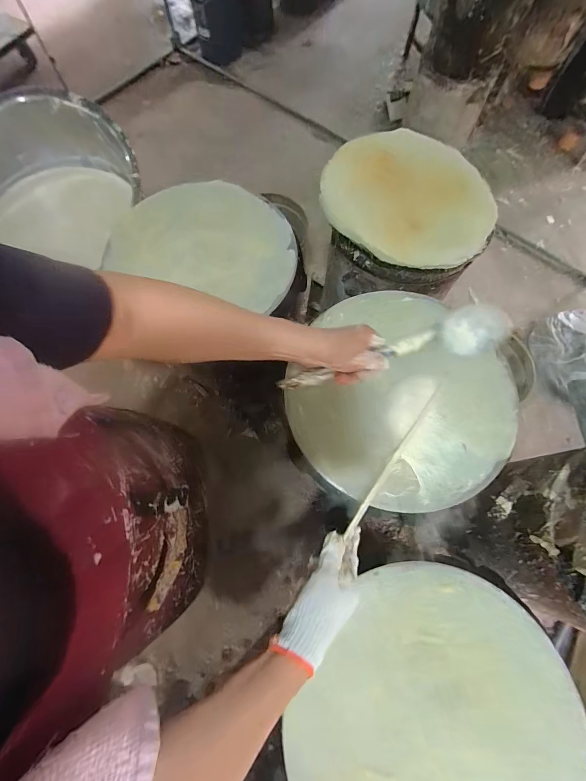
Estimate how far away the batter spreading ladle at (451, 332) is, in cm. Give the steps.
Edge pixels: (281, 388), (501, 310)
Physical size ≈ 32.8 cm
Apparent size = √((501 - 281)² + (388 - 310)²) = 233 px
Focal length ≈ 340 px
Depth = focal length × physical size / apparent size = 340 × 32.8 / 233 = 47.9 cm
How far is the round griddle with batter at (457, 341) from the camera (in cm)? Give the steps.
Edge pixels: (281, 389), (487, 305)
Physical size ≈ 37.8 cm
Apparent size = √((487 - 281)² + (389 - 305)²) = 222 px
Depth = focal length × physical size / apparent size = 340 × 37.8 / 222 = 57.9 cm
